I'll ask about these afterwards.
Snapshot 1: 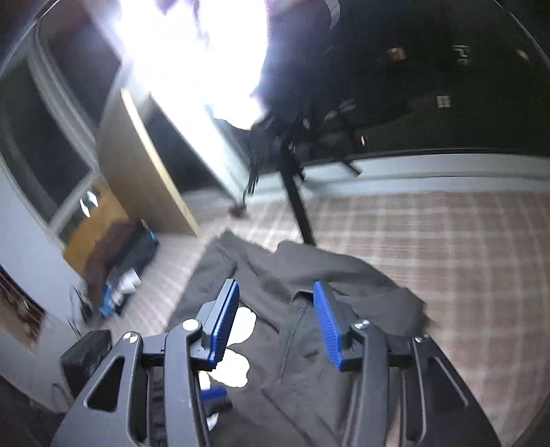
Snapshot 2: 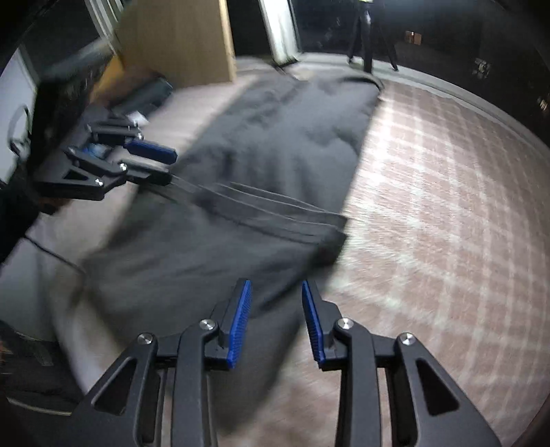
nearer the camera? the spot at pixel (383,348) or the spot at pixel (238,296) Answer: spot at pixel (383,348)
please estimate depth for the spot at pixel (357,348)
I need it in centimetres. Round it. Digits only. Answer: 6
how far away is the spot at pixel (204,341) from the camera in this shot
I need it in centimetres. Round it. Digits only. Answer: 7
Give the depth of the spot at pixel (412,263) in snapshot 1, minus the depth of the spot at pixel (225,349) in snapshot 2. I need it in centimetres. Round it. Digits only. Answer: 13
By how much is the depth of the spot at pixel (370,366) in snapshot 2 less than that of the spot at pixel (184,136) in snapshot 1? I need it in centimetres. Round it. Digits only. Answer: 36
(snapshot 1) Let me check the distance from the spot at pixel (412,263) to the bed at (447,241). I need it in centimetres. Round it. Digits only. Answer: 5
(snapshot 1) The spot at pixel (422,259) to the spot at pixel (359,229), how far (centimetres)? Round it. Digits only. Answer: 10
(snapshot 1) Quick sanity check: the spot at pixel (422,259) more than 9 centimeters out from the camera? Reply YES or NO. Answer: YES.
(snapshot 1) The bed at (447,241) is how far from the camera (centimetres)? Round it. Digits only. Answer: 19
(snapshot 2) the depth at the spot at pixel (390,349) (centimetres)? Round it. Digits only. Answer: 6
